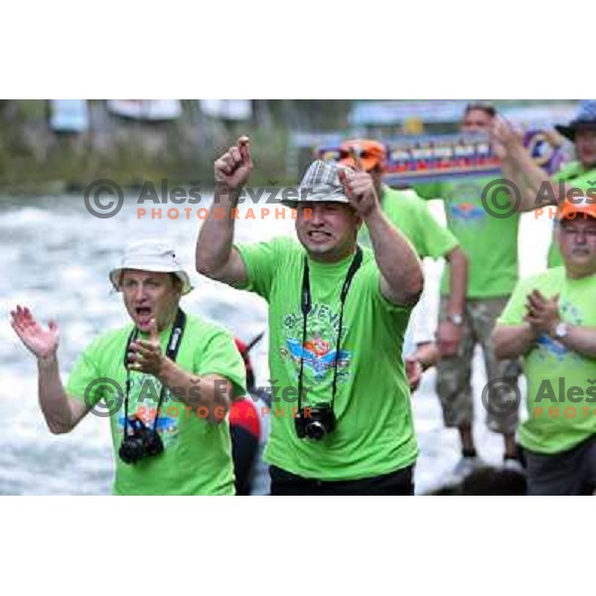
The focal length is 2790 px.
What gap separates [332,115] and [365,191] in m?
9.99

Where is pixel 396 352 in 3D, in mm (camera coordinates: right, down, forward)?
(298, 163, 8398)

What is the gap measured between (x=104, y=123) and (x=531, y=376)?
7892 mm

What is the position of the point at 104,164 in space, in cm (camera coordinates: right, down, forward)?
(-123, -85, 1772)

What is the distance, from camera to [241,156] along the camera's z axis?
26.3ft

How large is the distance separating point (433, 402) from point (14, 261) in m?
2.38

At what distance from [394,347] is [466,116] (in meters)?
4.79

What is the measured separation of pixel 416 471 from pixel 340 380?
4677 millimetres

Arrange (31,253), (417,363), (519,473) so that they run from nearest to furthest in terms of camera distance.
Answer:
1. (417,363)
2. (519,473)
3. (31,253)

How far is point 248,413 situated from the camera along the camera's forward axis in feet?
36.5

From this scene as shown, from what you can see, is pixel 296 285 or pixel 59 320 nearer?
pixel 296 285

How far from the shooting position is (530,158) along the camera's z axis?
12687mm

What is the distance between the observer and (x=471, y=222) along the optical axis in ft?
42.4

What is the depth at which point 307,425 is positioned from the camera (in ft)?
26.7

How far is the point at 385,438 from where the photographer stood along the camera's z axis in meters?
8.30

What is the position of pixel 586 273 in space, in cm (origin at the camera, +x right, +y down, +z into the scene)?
(100, -8, 970)

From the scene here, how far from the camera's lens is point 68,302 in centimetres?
1505

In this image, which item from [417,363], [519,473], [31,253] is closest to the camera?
[417,363]

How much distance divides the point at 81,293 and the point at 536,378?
5.93m

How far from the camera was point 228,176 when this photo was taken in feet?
26.3

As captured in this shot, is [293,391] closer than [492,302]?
Yes

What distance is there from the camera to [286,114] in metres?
17.0

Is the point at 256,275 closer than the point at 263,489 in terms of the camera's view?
Yes
